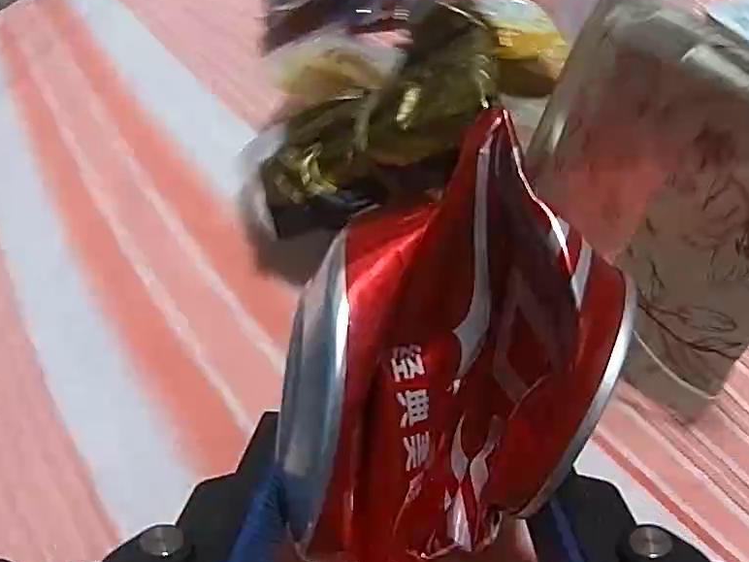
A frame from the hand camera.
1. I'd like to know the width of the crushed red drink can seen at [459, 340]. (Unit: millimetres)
61 millimetres
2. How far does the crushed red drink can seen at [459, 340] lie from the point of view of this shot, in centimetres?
9.9 centimetres
